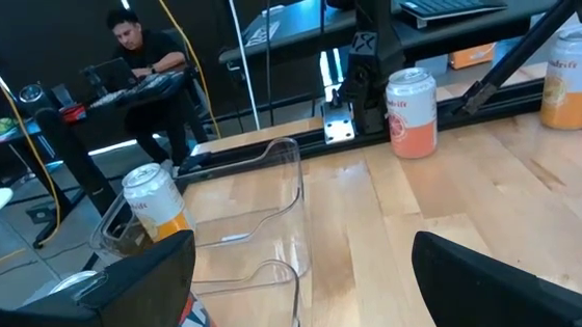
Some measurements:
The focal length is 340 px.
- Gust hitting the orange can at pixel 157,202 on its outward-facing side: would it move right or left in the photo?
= right
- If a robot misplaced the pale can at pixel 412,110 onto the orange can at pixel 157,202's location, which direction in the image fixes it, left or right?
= right
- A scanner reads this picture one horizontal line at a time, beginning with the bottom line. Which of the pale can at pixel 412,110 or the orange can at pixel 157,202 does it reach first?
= the orange can
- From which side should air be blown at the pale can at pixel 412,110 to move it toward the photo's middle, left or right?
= right
